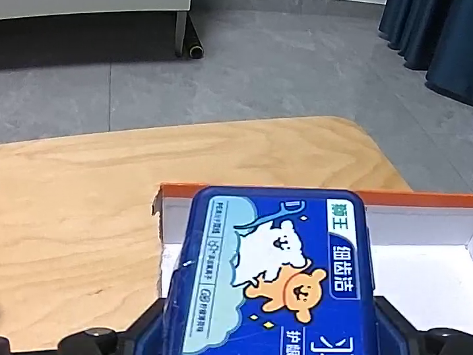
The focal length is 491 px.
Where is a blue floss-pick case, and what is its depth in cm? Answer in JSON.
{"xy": [274, 313], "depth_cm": 12.7}
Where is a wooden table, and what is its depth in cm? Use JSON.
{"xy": [63, 194], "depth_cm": 33.1}
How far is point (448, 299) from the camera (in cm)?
30.8
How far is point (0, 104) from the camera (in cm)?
105.3
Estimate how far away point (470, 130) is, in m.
1.294
